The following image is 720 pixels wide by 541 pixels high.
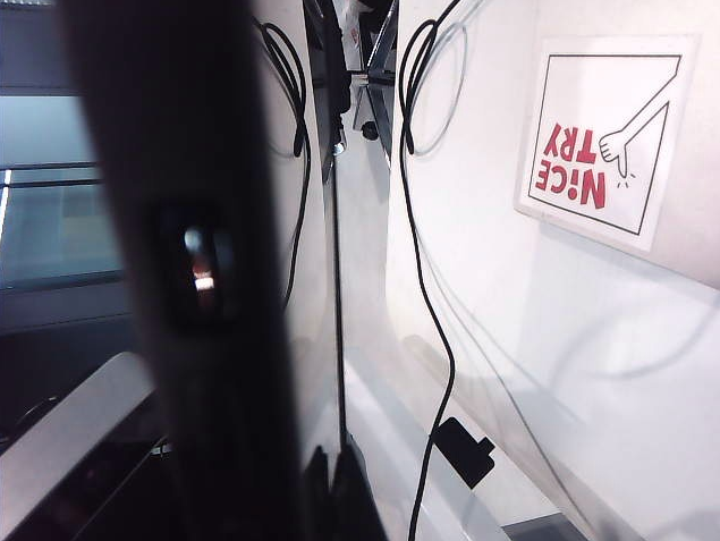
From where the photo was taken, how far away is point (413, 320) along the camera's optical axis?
1.625 ft

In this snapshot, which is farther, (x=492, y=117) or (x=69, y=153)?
(x=69, y=153)

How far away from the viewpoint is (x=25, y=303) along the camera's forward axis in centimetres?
297.8

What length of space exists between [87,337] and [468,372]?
288.1cm

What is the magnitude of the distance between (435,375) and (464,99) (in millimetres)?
241

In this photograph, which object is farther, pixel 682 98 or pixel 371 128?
pixel 371 128

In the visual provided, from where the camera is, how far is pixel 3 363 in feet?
8.88

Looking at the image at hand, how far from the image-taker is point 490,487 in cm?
41.7

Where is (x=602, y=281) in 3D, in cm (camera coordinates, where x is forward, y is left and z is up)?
(27.9, -13.1, -0.6)

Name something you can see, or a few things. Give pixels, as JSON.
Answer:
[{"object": "phone", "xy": [206, 271]}]

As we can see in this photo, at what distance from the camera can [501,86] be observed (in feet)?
1.11

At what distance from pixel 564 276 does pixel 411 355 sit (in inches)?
9.22

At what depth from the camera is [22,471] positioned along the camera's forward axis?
0.14 metres

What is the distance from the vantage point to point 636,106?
0.746ft

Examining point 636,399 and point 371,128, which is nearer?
point 636,399

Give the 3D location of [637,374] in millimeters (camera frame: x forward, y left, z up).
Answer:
(266, -143, -54)

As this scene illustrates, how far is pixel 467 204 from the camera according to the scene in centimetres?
38.8

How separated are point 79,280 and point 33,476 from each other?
3.35 meters
